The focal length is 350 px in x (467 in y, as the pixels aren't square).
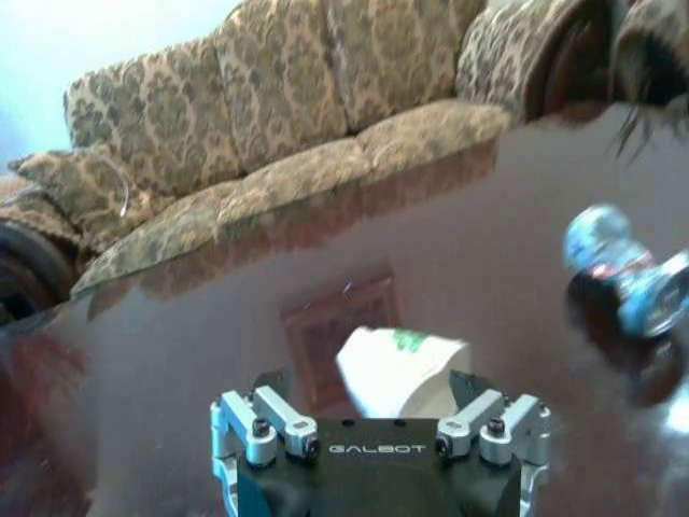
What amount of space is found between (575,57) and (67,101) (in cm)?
212.7

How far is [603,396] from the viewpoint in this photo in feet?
0.839

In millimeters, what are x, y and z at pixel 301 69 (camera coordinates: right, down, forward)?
(-218, -691, 1655)

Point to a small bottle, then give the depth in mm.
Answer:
(624, 270), 302 mm

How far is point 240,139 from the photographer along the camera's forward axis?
1.690 meters

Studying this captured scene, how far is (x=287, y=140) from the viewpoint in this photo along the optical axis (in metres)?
1.688

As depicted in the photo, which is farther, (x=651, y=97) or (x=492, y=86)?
(x=492, y=86)

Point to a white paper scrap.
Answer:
(402, 369)

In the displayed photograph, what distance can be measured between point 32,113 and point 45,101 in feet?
0.301

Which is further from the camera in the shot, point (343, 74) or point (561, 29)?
point (343, 74)

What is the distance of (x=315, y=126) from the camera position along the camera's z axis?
1.686 metres

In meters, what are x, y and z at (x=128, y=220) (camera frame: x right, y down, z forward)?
(-0.889, -0.133, 1.410)

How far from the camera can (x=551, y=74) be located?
1147 millimetres

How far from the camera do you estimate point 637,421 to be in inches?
9.27

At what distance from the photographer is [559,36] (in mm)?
1104

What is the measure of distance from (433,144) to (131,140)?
1404 mm

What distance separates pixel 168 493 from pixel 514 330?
0.334 m

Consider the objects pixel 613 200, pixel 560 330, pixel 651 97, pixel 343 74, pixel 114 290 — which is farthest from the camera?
pixel 343 74

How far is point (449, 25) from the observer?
5.316 feet
